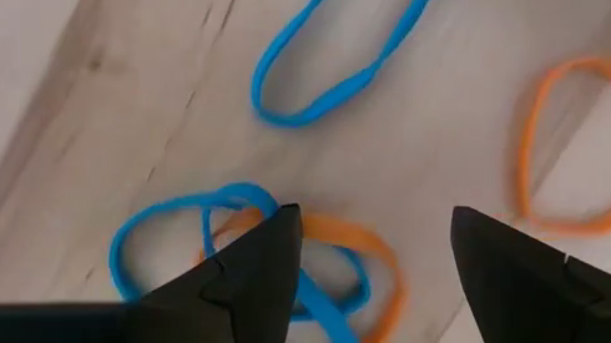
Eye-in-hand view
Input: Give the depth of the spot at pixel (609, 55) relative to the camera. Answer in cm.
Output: Looking through the camera, the spot at pixel (609, 55) is about 11.2 cm away.
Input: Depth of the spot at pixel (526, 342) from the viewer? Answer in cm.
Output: The depth of the spot at pixel (526, 342) is 7.0 cm.
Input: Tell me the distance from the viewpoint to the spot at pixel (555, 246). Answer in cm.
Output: The range from the camera to the spot at pixel (555, 246) is 12.5 cm.
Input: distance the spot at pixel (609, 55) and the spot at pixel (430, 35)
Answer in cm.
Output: The Euclidean distance from the spot at pixel (609, 55) to the spot at pixel (430, 35) measures 5.8 cm.
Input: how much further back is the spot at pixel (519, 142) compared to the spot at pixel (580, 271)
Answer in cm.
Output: The range offset of the spot at pixel (519, 142) beyond the spot at pixel (580, 271) is 5.1 cm.
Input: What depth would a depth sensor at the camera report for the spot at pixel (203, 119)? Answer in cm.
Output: The spot at pixel (203, 119) sits 10.8 cm from the camera.
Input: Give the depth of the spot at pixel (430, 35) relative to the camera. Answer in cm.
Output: The distance from the camera to the spot at pixel (430, 35) is 10.8 cm.
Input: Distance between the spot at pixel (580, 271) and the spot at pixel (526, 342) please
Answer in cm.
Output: The actual distance between the spot at pixel (580, 271) and the spot at pixel (526, 342) is close to 1.6 cm.
